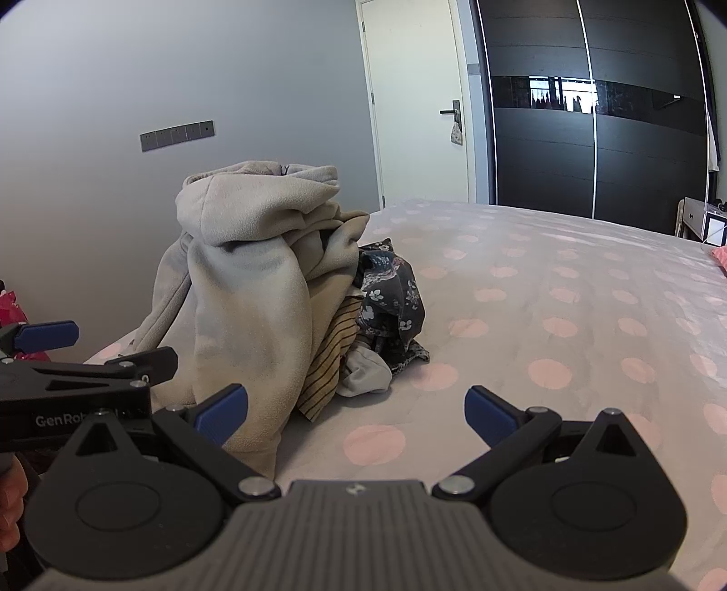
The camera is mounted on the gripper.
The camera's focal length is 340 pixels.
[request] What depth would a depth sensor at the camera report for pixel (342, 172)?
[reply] 2.34 m
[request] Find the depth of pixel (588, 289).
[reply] 0.68 m
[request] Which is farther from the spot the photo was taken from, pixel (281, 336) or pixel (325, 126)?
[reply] pixel (325, 126)
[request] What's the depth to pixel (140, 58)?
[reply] 1.03 m
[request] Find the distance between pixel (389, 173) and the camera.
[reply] 2.64 m
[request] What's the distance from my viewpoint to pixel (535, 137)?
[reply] 1.91 m
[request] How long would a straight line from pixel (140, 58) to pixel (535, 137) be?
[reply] 2.41 m
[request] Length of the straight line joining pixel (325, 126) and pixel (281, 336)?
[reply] 2.12 m
